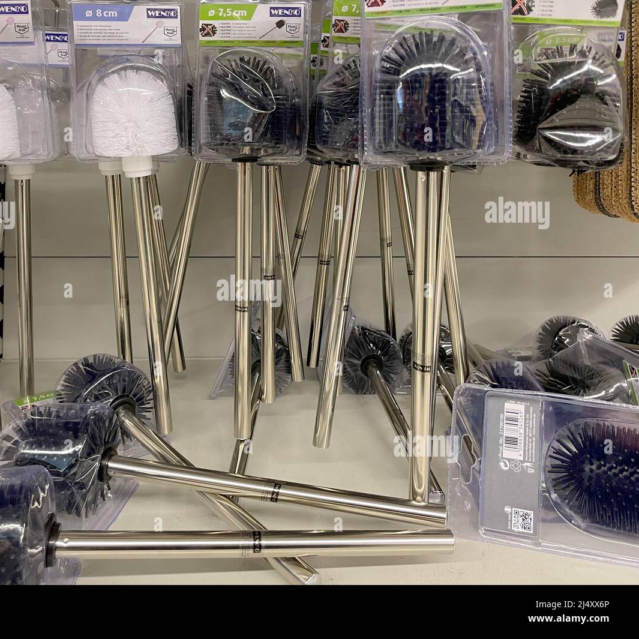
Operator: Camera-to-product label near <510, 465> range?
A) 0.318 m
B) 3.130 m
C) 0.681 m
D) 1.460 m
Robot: C
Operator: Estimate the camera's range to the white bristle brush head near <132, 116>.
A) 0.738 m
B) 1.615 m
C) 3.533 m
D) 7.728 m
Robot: A
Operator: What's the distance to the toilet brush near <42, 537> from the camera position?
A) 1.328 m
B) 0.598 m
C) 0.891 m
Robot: B
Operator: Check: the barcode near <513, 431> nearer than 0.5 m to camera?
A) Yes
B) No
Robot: B
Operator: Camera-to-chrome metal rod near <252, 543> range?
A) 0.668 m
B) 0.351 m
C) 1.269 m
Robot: A
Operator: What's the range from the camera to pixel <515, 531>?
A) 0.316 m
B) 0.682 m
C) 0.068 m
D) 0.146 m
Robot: B
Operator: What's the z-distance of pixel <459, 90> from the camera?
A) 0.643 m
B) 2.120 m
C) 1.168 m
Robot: A
